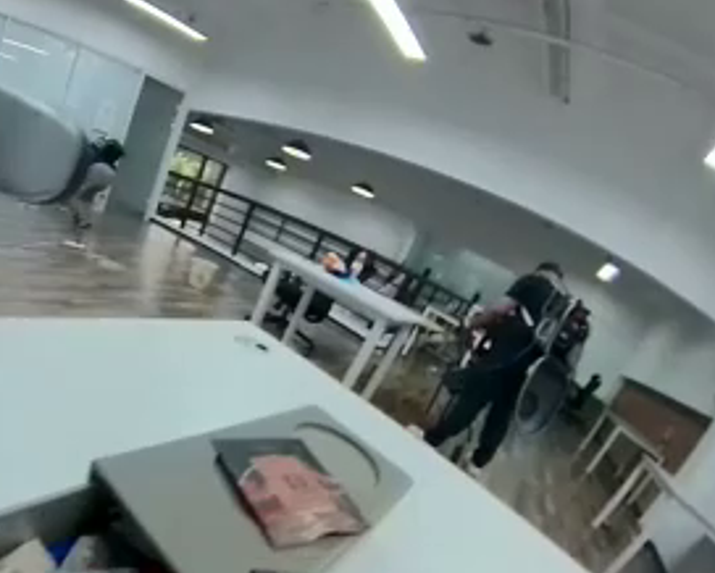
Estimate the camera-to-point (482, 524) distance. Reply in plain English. That's 0.46 meters.
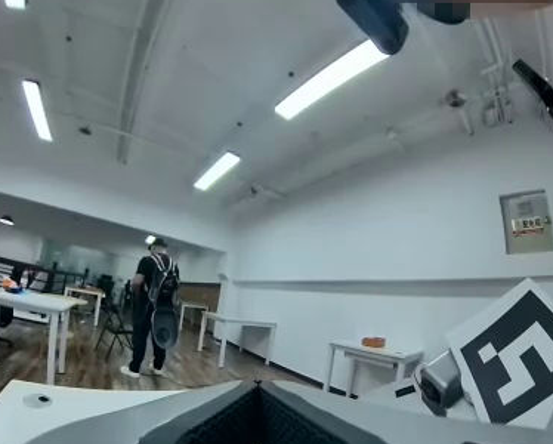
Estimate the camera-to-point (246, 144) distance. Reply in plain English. That's 3.36 meters.
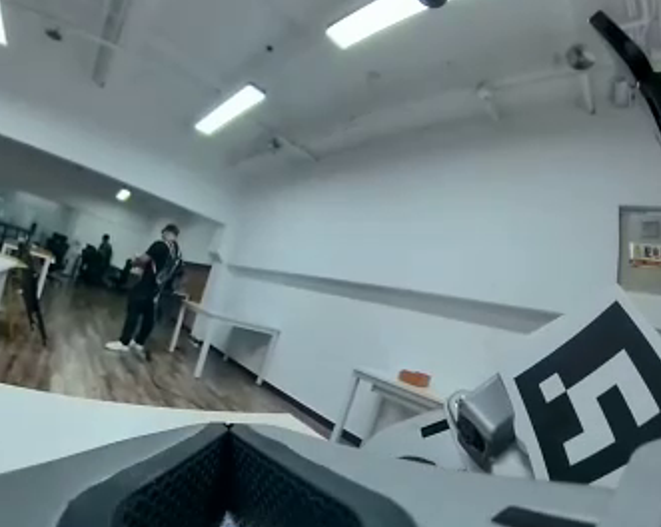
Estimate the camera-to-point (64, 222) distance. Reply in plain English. That's 3.85 meters.
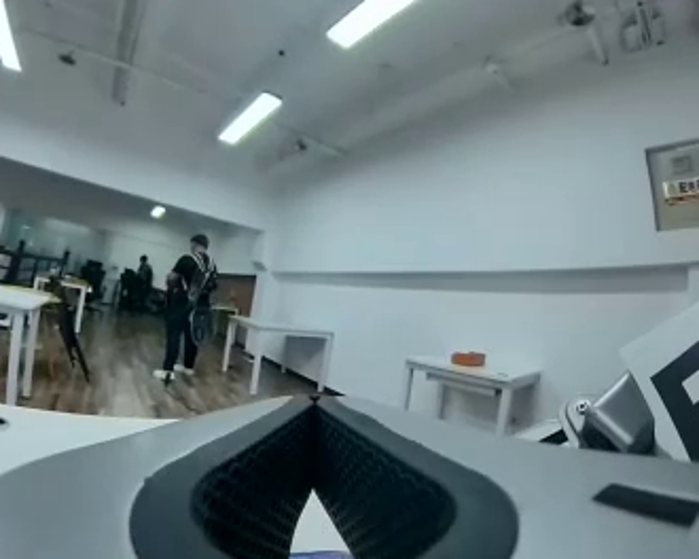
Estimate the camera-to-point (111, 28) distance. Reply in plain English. That's 2.17 meters.
